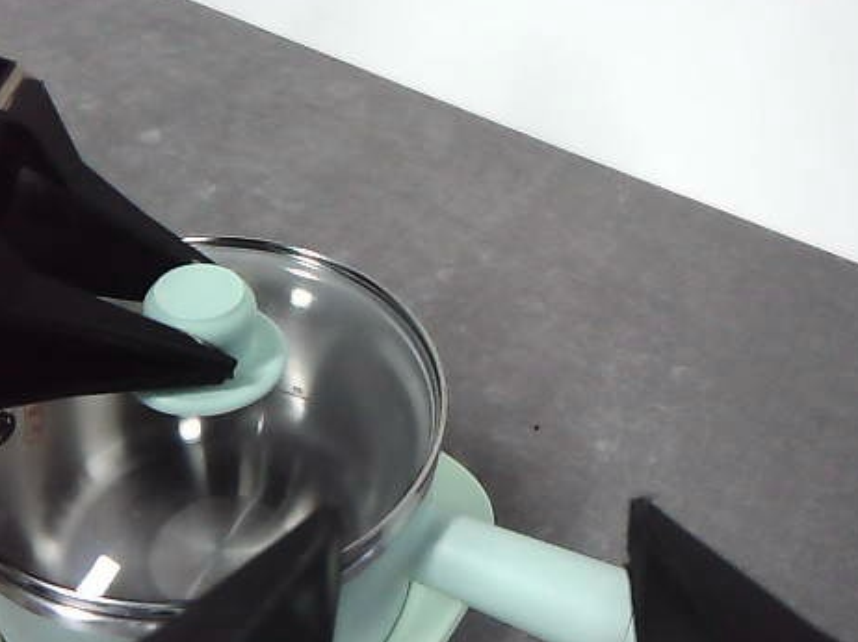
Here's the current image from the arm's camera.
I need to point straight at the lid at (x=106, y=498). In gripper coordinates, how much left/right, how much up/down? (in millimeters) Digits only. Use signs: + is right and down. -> -128, 85
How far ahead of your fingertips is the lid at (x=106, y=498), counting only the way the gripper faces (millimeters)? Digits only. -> 142
